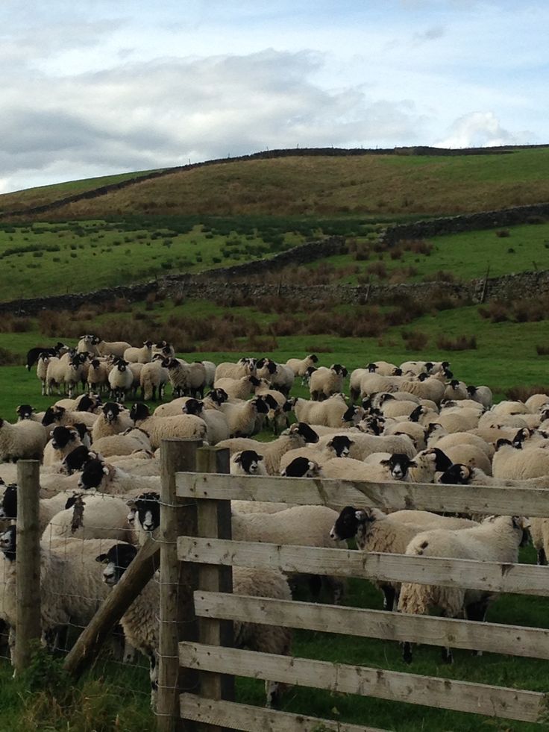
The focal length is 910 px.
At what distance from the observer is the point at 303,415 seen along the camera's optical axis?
74.4 feet

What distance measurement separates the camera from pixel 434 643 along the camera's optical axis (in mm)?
5293

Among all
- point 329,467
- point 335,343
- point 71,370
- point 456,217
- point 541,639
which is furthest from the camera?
point 456,217

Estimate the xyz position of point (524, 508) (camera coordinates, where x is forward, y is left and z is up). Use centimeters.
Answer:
(508, -140, -80)

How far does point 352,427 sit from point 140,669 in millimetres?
12025

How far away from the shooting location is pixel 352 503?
554 cm

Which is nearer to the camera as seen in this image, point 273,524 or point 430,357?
point 273,524

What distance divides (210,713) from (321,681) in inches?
34.8

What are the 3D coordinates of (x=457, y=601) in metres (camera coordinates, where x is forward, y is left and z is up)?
(8.54, -1.73, -2.22)

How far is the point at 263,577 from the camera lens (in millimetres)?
7539

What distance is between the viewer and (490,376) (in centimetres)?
2902

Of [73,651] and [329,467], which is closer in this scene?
[73,651]

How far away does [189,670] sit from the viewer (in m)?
6.07

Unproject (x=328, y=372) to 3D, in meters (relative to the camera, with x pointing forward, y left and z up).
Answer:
(26.80, -1.60, -0.20)

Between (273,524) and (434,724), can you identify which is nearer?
(434,724)

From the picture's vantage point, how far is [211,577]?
233 inches

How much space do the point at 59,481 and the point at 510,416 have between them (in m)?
10.5

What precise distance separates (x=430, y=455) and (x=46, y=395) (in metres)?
17.6

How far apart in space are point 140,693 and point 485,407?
1788 cm

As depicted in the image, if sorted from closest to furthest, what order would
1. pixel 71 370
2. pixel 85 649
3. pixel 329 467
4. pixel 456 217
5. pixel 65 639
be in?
pixel 85 649, pixel 65 639, pixel 329 467, pixel 71 370, pixel 456 217

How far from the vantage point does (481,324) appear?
3794 centimetres

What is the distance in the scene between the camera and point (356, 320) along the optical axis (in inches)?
1555

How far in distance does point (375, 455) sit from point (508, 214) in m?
49.7
